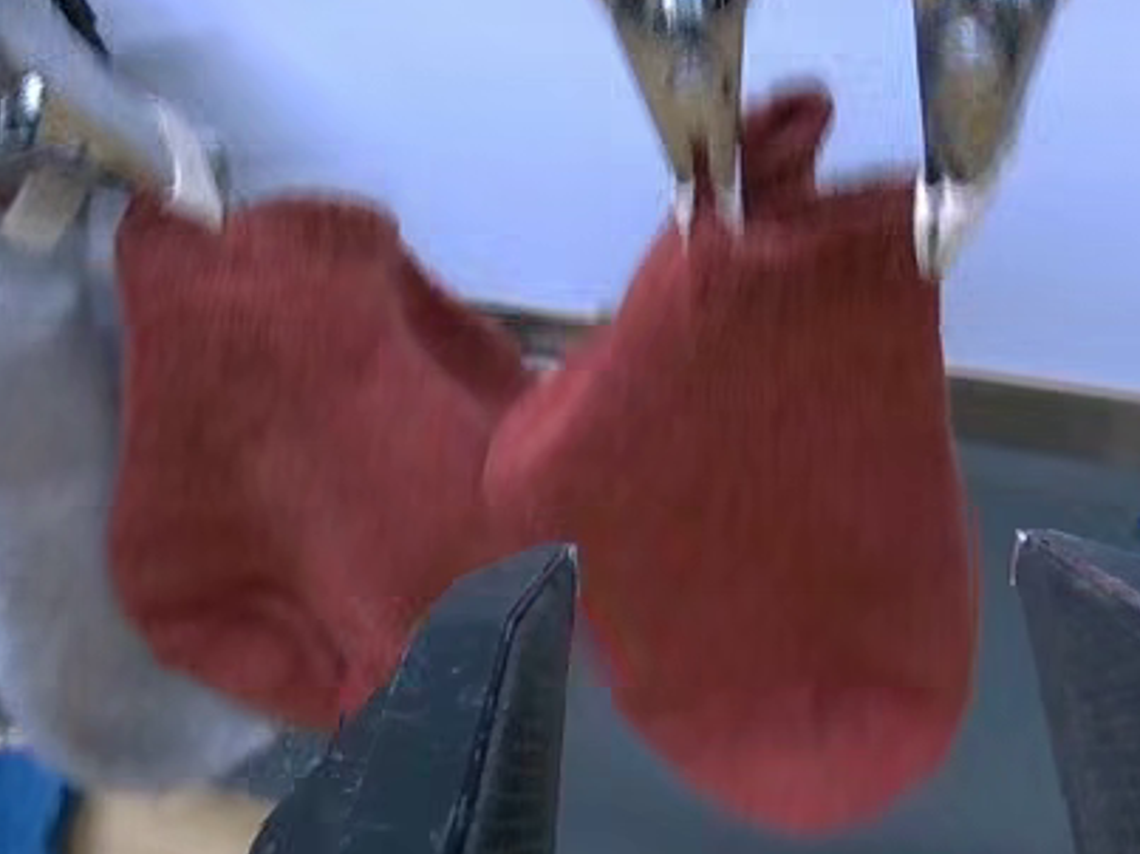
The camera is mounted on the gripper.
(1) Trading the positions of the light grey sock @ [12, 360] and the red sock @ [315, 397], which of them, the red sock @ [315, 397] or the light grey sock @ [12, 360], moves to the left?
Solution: The red sock.
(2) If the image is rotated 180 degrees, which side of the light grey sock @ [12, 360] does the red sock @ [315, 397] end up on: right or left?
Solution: Left.
